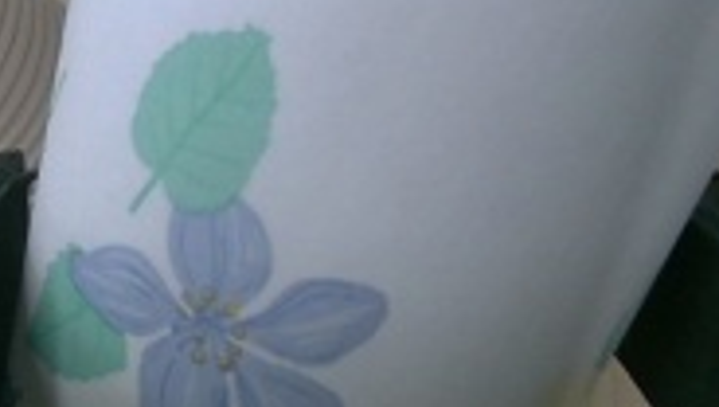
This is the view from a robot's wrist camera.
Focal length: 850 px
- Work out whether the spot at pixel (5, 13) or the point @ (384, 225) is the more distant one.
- Given the spot at pixel (5, 13) and the point @ (384, 225), the farther one from the lens is the spot at pixel (5, 13).
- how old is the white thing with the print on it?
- can't tell from a photo
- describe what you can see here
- a pale white surface with a printed blue flower and green leaves fills most of the view. there are dark areas at the left and right edges, and a bit of something beige with curved ridges in the top left corner. the picture is dim and blurry.
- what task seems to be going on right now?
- it's not clear, but the camera is right up close to a white surface with a floral print, maybe to handle it.
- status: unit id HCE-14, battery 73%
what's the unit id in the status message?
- the unit id is HCE-14.
